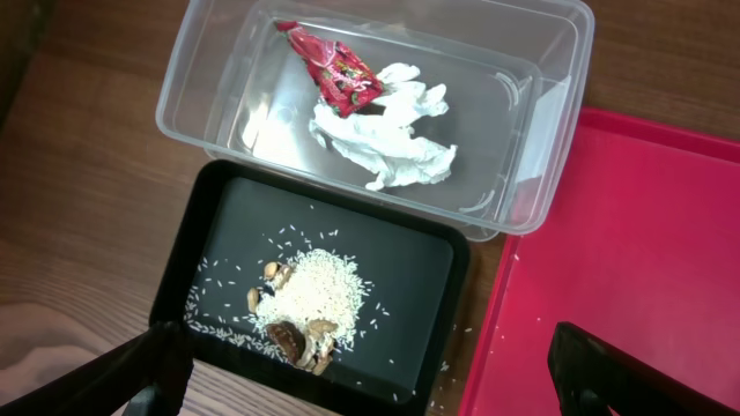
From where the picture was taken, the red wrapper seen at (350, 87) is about 14.3 in away.
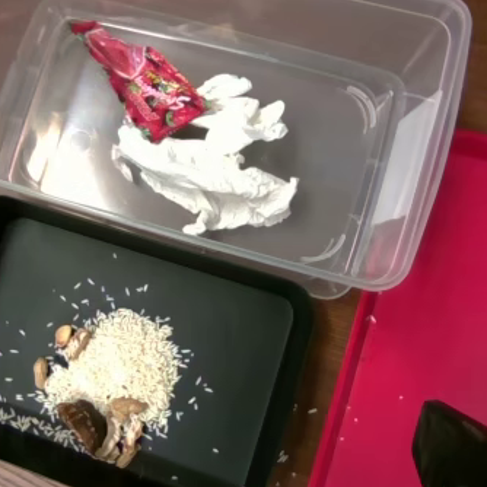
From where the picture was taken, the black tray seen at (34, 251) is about 15.5 in away.
